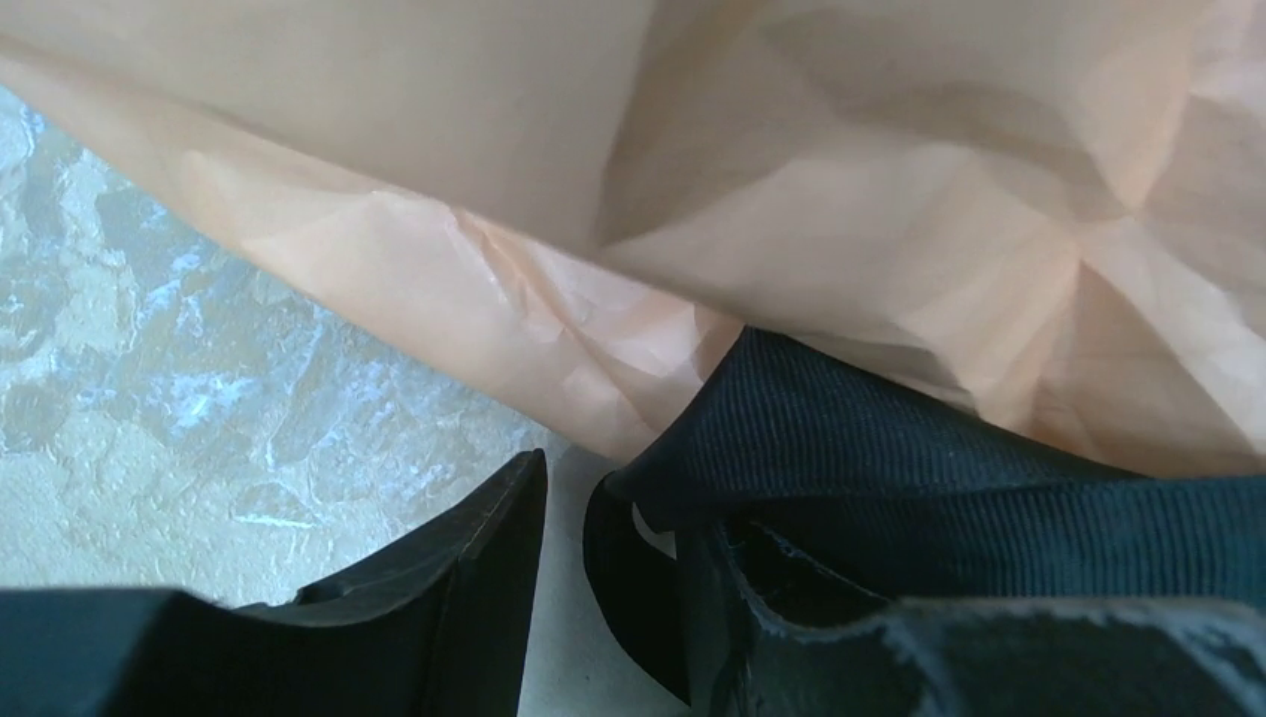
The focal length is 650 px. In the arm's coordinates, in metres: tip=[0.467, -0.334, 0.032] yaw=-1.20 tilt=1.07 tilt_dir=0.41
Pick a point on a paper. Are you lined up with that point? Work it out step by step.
Paper: pixel (933, 182)
Spot straight below the gripper: (615, 471)
Gap right in the picture ≈ 0.052 m
Gap up in the picture ≈ 0.035 m
Picture right, in the arm's axes = (cos(yaw), sin(yaw)) = (cos(-1.20), sin(-1.20)) = (0.362, -0.932)
Picture up, in the arm's axes = (-sin(yaw), cos(yaw)) = (0.932, 0.362)
Move = gap right * picture right + gap up * picture up = 0.052 * (0.362, -0.932) + 0.035 * (0.932, 0.362) = (0.051, -0.036) m
Target = tip + move = (0.467, -0.334) + (0.051, -0.036) = (0.518, -0.370) m
Length of the move = sqrt(0.051^2 + (-0.036)^2) = 0.062 m
Lined up (within 0.02 m)? 0.062 >= 0.02, so no
